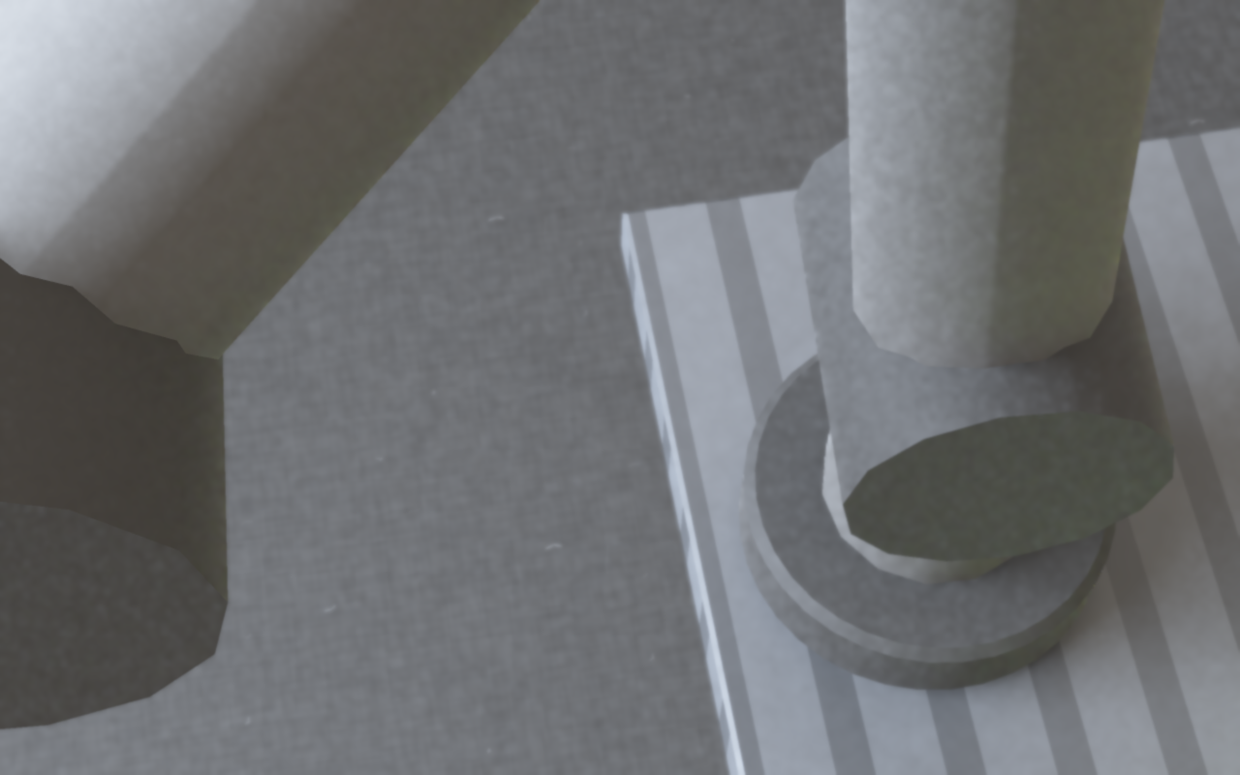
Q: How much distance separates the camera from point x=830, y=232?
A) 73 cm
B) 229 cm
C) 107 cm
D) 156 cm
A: A
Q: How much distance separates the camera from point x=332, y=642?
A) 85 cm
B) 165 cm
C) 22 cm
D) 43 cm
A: B
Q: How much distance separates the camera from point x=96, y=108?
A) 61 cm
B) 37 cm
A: B
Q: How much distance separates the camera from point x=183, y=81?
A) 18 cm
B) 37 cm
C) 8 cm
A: B
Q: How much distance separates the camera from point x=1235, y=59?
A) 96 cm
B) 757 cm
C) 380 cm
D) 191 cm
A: D
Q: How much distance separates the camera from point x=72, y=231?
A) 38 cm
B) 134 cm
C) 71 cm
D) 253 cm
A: A
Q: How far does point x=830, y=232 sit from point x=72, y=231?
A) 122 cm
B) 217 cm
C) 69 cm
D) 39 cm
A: D
